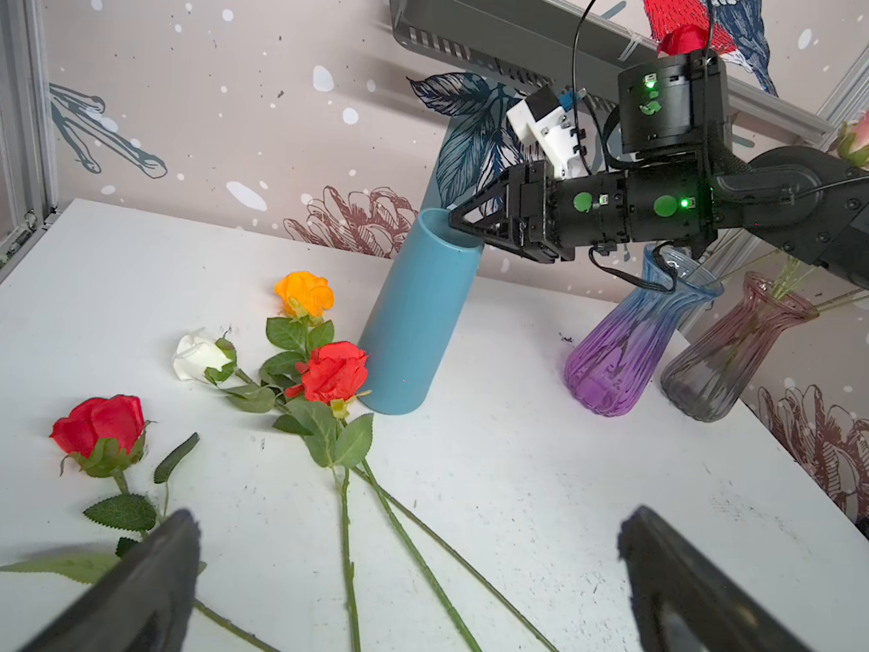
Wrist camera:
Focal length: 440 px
Which horizontal direction in the frame should the gripper slide to get away from the red rose at pixel 334,374? Answer: right
Gripper fixed: must the white rose at pixel 199,355 move left to align with it? Answer: no
